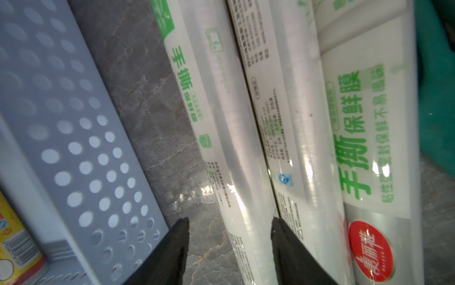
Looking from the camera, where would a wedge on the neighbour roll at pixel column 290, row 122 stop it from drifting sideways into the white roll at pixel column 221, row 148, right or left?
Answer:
left
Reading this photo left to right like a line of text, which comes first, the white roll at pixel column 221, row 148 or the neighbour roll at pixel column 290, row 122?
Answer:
the white roll
